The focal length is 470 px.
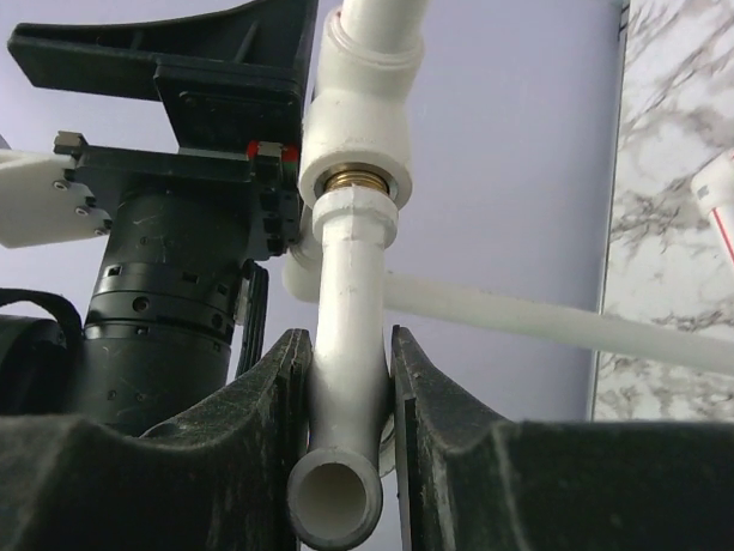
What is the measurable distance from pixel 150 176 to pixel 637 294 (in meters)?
0.54

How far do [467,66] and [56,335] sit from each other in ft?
2.08

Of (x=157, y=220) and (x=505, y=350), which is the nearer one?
(x=157, y=220)

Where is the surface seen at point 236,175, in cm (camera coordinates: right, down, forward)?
(-5.1, -3.9, 18.4)

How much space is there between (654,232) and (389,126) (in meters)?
0.50

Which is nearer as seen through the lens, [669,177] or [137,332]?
[137,332]

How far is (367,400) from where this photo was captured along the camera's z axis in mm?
113

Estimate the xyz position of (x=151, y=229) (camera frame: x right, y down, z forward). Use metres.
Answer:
(-0.082, -0.018, 0.179)

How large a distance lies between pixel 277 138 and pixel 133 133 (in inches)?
18.60

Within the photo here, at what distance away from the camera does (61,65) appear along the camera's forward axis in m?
0.16

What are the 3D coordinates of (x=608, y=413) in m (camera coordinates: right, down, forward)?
(0.285, 0.163, 0.544)

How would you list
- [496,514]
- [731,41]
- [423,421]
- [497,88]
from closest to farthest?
[496,514] < [423,421] < [731,41] < [497,88]

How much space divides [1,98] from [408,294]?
1.872 ft

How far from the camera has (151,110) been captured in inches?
22.74

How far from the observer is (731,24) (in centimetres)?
47.7

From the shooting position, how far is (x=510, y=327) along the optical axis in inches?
11.83

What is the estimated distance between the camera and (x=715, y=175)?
1.392 feet

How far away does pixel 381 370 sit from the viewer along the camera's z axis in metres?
0.12

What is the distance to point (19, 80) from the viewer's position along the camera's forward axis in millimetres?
557

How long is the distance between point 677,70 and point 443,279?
36.4cm

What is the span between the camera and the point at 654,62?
57.9 cm

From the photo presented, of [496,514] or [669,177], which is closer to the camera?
[496,514]

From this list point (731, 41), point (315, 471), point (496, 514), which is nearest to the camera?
point (496, 514)
